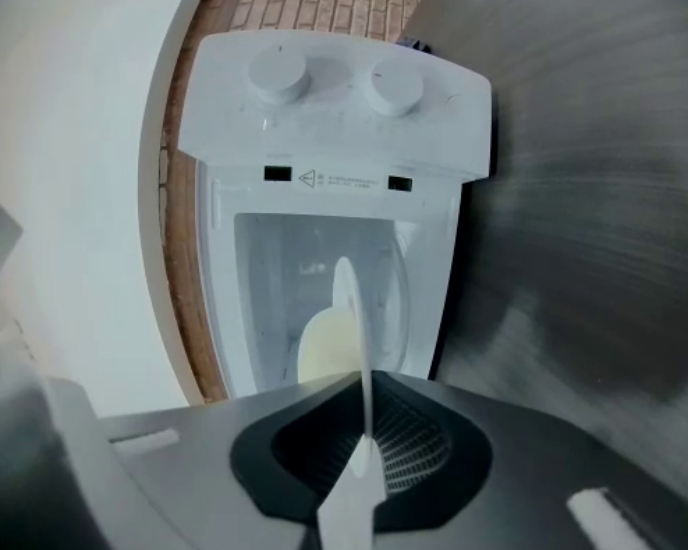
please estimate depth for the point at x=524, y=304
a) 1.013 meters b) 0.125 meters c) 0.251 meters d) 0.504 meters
b
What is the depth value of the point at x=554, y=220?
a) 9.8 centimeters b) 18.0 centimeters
a
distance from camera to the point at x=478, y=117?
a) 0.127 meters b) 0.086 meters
a
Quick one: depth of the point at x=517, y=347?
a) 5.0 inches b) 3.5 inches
a
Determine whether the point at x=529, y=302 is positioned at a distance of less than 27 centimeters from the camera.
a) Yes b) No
a
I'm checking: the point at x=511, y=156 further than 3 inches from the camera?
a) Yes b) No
a
